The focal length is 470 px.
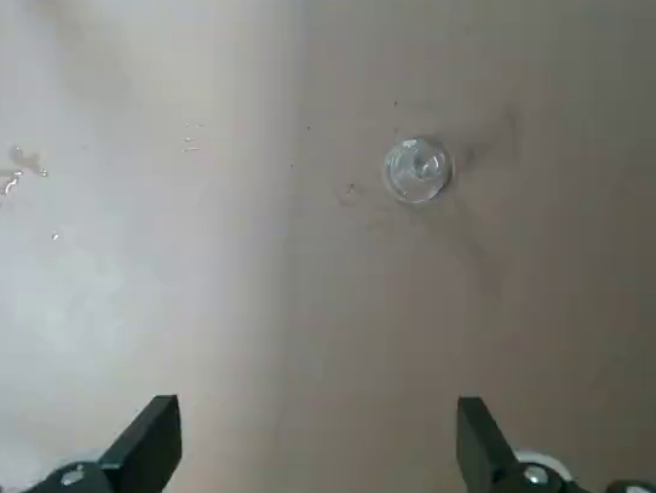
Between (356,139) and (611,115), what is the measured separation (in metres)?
0.346

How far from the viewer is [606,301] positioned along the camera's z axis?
24.89 inches

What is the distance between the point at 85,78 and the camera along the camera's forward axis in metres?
0.652

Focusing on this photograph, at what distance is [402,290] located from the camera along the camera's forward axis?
0.649 meters

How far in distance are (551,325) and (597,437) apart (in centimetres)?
17.8

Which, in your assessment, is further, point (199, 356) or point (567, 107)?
point (199, 356)

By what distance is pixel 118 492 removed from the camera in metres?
0.110

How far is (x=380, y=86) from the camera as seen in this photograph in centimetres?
62.6

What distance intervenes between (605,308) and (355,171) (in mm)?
396

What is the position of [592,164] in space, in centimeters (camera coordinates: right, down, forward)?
(35.9, -11.2, 61.6)

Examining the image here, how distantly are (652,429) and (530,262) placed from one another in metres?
0.298

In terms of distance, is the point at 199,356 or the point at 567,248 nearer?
the point at 567,248

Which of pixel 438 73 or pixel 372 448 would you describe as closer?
pixel 438 73

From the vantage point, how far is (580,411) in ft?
2.130

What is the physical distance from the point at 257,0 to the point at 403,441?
2.117 feet

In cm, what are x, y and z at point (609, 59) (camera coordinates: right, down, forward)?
(37.7, -25.0, 60.2)

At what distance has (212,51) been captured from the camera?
0.637m

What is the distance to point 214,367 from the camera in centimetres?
67.7

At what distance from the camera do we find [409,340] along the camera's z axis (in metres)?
0.656

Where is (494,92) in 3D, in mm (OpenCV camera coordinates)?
(224, -207, 616)

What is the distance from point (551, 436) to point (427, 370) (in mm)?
202
